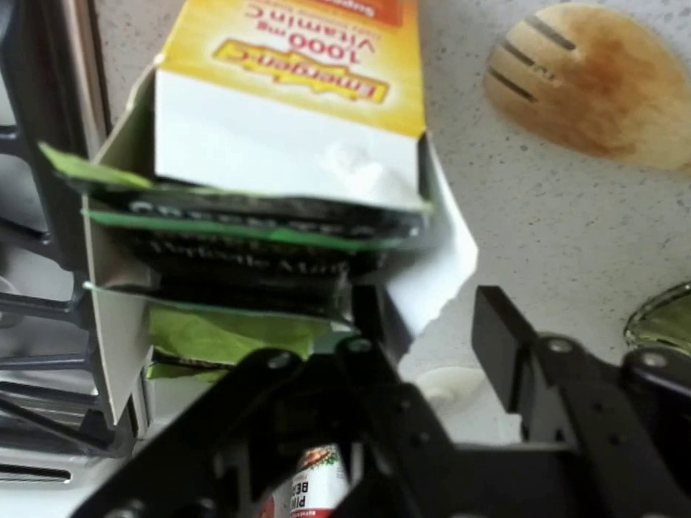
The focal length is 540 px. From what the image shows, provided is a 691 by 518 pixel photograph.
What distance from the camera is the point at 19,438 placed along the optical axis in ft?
1.615

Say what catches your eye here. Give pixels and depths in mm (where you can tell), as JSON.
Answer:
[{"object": "sachet box", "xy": [306, 75], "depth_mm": 136}, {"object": "dark sachet", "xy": [245, 252]}, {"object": "slotted wooden spoon", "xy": [594, 90], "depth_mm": 228}, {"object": "light green sachet", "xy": [230, 331]}]

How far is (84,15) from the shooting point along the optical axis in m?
0.212

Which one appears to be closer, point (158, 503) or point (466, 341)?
point (158, 503)

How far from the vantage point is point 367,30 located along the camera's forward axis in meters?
0.158

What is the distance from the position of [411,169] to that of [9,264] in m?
0.338

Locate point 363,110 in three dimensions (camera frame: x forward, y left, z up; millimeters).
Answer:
(134, -4, 36)

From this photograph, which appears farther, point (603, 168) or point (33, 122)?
point (603, 168)

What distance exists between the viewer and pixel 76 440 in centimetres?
46.9

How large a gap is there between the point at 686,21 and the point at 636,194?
0.095 m

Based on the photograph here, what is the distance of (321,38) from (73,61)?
0.126 meters

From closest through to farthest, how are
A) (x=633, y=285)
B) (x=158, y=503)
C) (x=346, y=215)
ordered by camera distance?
(x=158, y=503), (x=346, y=215), (x=633, y=285)

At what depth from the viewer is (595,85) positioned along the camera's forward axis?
227mm

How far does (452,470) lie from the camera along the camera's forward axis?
79mm

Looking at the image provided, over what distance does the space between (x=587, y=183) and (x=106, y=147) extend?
0.242 meters

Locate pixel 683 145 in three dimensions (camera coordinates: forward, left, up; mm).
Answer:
(246, -148, 50)

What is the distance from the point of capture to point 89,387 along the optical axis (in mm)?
405

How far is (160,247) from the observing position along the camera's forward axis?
0.420 feet
